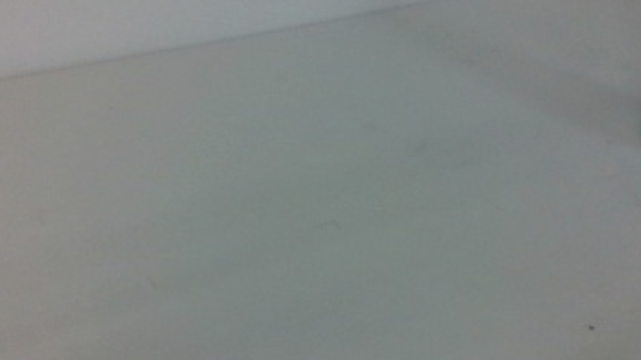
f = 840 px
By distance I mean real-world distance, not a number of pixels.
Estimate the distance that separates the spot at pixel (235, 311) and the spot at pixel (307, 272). About 0.053 metres
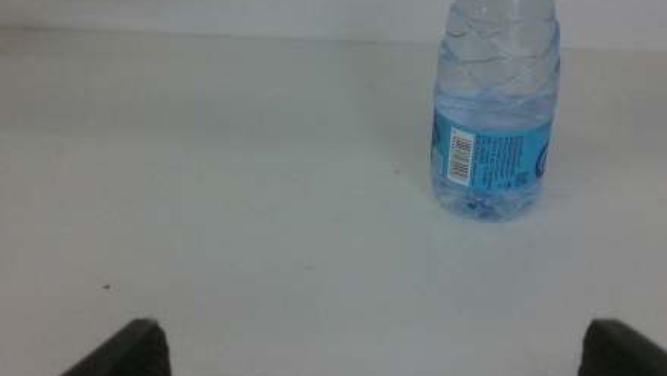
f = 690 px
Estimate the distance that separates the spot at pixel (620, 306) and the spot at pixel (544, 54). About 0.126 metres
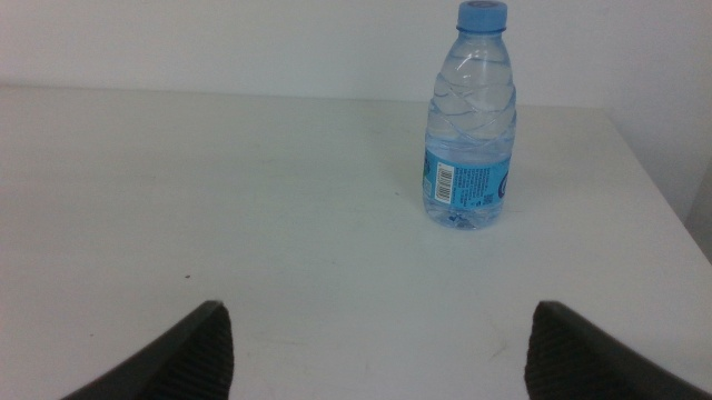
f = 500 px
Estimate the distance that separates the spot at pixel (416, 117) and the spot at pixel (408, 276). About 0.284 metres
